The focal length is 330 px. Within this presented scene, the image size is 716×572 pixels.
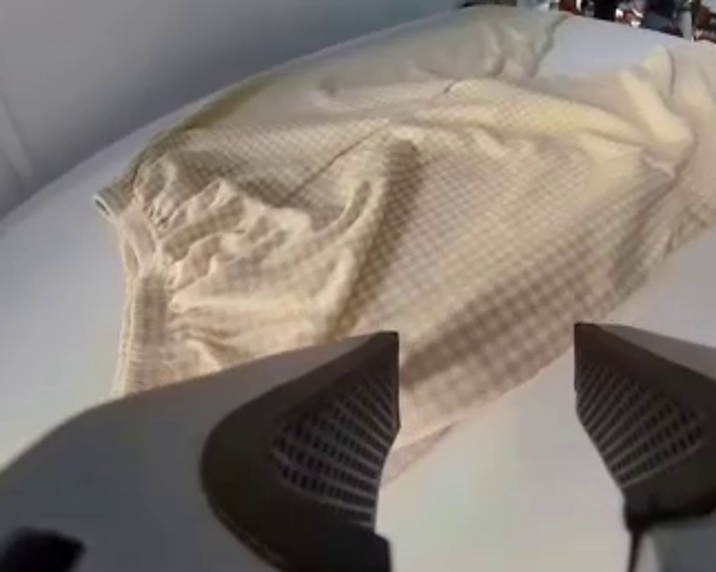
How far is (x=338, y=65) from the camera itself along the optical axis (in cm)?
38.2

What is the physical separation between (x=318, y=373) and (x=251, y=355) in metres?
0.091

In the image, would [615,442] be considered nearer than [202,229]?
Yes

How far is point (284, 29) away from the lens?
1.569ft

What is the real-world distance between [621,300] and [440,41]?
45.2cm

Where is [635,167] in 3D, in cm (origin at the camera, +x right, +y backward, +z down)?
(17.6, -15.7, -6.7)

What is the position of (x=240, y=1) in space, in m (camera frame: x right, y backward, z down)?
(-0.212, -0.401, -0.397)

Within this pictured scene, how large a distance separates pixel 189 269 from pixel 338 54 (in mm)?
398

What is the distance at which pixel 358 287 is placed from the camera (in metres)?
0.171

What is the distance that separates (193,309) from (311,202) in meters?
0.091

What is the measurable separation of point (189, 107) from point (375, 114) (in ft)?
0.902

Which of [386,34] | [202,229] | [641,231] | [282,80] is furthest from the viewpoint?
[386,34]

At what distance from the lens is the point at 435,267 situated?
167 mm

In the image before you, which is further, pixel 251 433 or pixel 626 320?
pixel 626 320

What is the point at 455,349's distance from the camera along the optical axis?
131 millimetres

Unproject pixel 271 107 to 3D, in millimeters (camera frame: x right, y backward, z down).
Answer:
(-97, -319, -172)

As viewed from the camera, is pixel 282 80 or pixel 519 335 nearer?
pixel 519 335

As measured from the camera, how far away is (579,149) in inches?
7.39

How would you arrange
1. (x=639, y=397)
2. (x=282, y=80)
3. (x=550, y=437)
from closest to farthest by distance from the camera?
(x=639, y=397), (x=550, y=437), (x=282, y=80)

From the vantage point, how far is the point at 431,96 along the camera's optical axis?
0.833 ft

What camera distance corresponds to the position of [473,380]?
12.7 cm

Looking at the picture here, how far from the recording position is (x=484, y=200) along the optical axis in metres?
0.186

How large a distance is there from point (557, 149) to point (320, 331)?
195mm
